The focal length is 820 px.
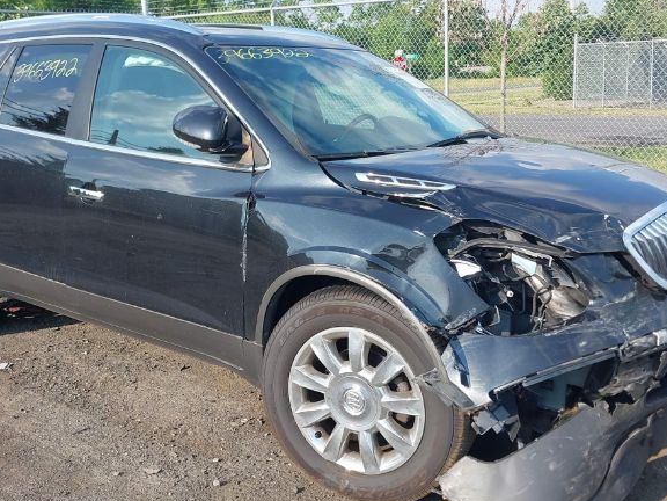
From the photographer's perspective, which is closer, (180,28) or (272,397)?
(272,397)

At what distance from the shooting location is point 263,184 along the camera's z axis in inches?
139

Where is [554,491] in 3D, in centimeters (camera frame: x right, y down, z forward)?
(75, 82, 286)

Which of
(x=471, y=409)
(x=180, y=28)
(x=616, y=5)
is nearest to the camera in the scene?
(x=471, y=409)

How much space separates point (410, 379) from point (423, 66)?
926cm

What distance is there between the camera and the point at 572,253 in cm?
300

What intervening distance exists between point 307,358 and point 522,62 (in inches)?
422

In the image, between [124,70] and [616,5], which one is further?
[616,5]

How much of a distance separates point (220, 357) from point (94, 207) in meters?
1.02

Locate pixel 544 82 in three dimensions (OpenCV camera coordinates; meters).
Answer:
(4.04, -3.20, 15.64)

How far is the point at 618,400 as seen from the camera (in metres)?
3.00

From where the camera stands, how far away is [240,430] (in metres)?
3.98

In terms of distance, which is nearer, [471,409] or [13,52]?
[471,409]

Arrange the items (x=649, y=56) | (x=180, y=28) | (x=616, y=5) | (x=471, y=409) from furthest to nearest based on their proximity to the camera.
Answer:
(x=649, y=56) > (x=616, y=5) > (x=180, y=28) > (x=471, y=409)

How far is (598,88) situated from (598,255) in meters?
15.6

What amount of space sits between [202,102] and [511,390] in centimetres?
196

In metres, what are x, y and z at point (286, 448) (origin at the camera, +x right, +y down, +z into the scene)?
(-0.20, 0.82, 3.47)

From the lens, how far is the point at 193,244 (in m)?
3.73

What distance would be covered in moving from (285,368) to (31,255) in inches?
74.2

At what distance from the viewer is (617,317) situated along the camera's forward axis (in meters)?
2.96

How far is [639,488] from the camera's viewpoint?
3.40m

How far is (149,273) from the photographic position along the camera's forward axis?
12.9 feet

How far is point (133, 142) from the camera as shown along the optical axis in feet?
13.3
